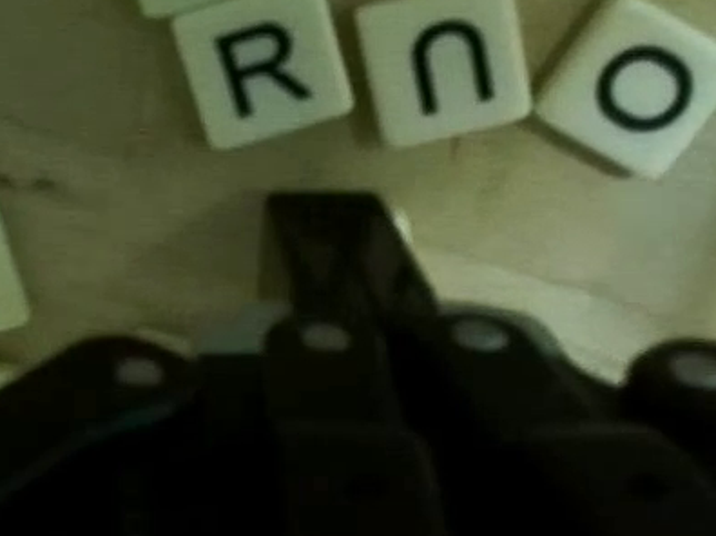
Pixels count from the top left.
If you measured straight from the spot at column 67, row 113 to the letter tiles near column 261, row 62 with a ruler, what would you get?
1.0 in.
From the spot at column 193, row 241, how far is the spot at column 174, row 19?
1.3 in.
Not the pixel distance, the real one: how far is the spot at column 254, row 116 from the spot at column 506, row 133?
1.3 in.
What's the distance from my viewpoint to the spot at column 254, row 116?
6.6 in.
